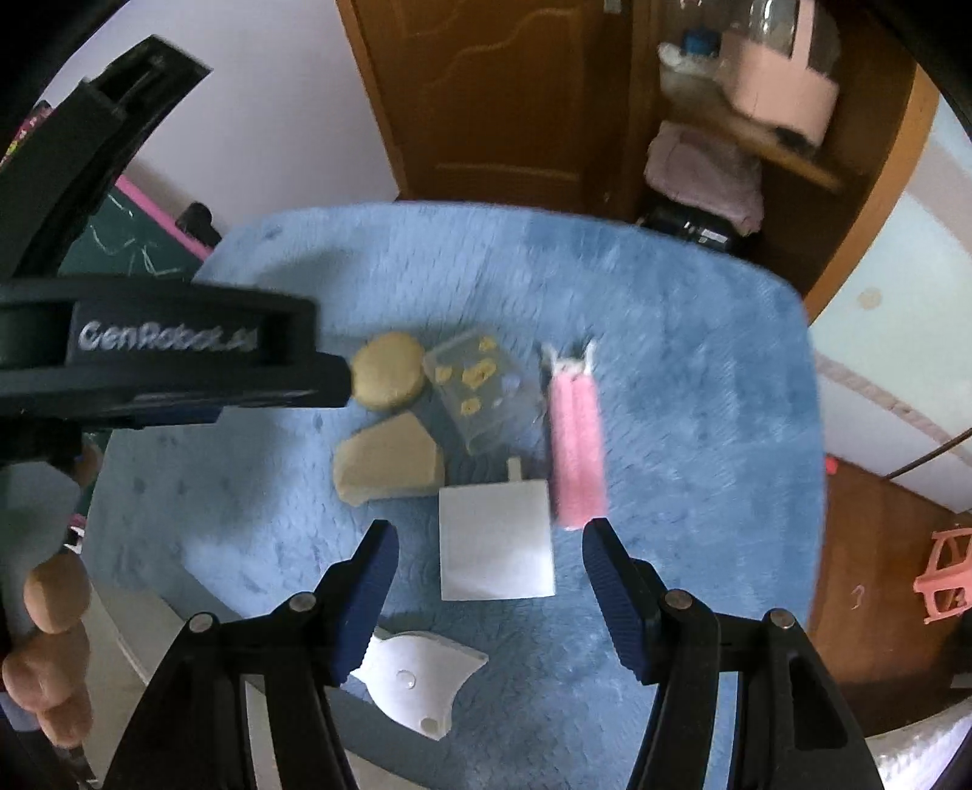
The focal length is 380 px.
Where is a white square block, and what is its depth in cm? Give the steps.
Position in the image: (497, 541)
Endpoints: (439, 532), (551, 526)
Size in the image = sqrt((551 - 439)^2 + (532 - 526)^2) = 112 px
Actual size: about 5.2 cm
Depth = focal length * actual size / size in the image = 380 * 5.2 / 112 = 17.6 cm
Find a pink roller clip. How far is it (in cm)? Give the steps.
Position in the image: (578, 444)
Endpoints: (550, 437), (602, 434)
Size in the image = sqrt((602 - 550)^2 + (437 - 434)^2) = 52 px
Actual size: about 2.7 cm
Depth = focal length * actual size / size in the image = 380 * 2.7 / 52 = 19.7 cm
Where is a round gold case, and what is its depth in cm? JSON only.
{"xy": [389, 371], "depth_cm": 22.3}
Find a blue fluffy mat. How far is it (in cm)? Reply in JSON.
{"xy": [699, 395], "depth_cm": 20.8}
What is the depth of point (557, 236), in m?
0.271
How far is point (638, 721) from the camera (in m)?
0.145
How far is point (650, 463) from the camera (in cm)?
19.8
